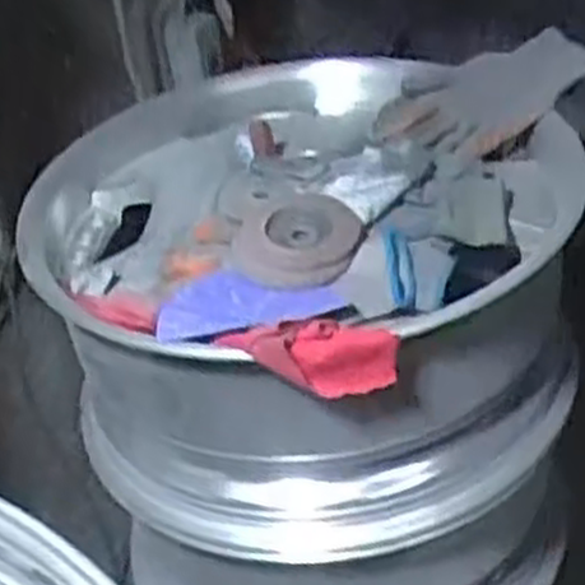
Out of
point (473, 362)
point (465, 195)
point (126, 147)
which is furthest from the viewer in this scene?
point (126, 147)

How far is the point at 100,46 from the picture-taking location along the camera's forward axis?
1.15 metres

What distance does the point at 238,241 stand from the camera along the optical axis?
826 millimetres

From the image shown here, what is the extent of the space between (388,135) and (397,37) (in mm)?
1370

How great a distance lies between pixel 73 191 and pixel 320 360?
1.211ft

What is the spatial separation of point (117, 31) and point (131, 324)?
50.6 centimetres

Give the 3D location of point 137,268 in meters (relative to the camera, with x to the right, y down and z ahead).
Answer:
(-0.130, -0.020, 0.857)

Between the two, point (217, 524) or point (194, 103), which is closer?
point (217, 524)

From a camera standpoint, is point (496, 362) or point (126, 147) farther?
point (126, 147)

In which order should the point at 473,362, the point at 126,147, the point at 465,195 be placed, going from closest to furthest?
the point at 473,362, the point at 465,195, the point at 126,147

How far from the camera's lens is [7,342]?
109.5 cm

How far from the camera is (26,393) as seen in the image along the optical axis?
1119 millimetres

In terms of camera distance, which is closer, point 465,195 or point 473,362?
point 473,362

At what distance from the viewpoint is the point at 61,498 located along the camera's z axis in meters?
1.16

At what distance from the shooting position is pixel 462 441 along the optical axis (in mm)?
836

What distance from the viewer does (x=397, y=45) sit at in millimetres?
2219

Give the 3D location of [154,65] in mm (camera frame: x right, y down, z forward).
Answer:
(-161, -266, 1226)

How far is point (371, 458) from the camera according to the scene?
822mm

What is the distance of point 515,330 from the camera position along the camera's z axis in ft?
2.64

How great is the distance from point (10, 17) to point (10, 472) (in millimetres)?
484

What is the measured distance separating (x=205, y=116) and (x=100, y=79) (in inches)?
7.02

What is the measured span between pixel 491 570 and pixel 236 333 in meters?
0.42

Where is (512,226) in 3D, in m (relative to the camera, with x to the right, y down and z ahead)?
(0.192, -0.057, 0.879)
